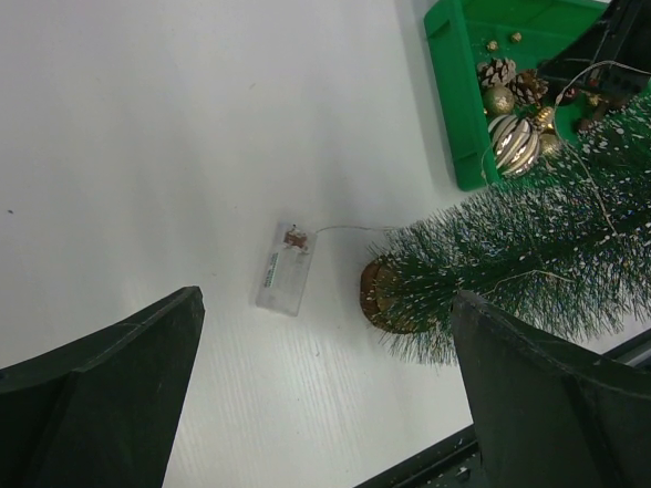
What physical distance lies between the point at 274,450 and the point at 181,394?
0.880 ft

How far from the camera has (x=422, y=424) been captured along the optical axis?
0.44 m

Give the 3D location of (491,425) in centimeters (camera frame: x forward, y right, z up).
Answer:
(11.3, 4.3, -4.8)

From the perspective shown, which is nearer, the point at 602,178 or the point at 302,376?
the point at 602,178

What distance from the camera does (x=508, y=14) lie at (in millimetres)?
553

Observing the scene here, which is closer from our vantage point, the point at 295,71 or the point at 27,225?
the point at 27,225

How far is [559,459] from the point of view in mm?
79

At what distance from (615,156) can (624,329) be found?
528mm

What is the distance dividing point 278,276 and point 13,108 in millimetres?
236

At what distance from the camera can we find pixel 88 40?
0.34 meters

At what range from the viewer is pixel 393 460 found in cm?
41.5

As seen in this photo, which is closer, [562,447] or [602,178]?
[562,447]

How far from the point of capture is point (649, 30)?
0.40 metres

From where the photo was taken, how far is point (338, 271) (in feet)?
1.36

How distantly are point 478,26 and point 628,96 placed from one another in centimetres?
20.2

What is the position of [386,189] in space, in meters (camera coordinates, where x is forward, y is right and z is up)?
(0.456, 0.064, 0.057)

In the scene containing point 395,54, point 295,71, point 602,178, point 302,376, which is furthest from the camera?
point 395,54

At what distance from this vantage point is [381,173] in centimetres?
45.6

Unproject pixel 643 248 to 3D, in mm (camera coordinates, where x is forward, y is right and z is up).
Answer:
(206, 152, -2)

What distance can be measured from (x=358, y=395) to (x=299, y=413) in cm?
6.1

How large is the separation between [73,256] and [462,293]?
0.953 ft

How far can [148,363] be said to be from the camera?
0.10 meters

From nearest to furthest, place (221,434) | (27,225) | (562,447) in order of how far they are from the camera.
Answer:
(562,447), (27,225), (221,434)
